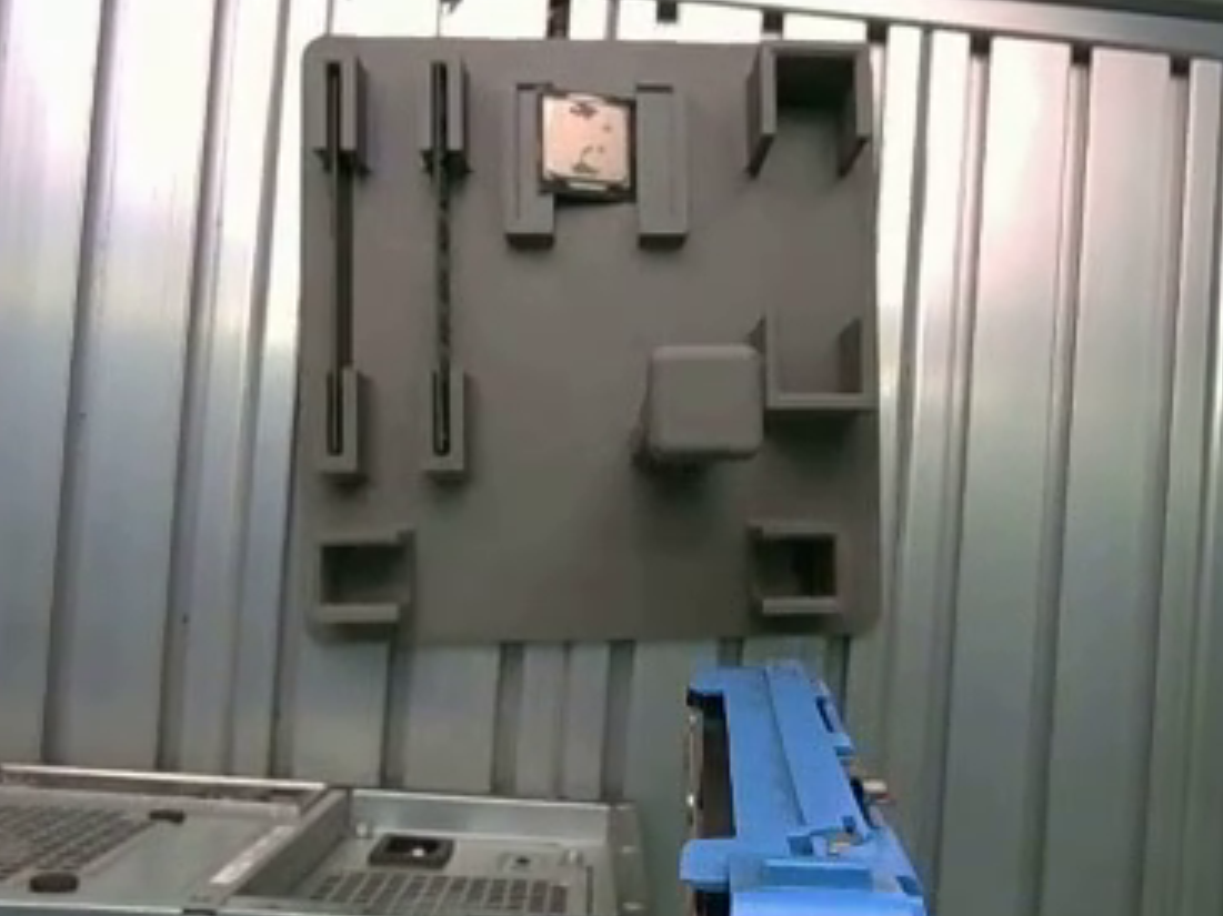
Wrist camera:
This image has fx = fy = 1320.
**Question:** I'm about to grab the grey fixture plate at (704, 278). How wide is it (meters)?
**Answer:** 0.20 m

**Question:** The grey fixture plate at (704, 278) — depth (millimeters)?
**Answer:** 481 mm

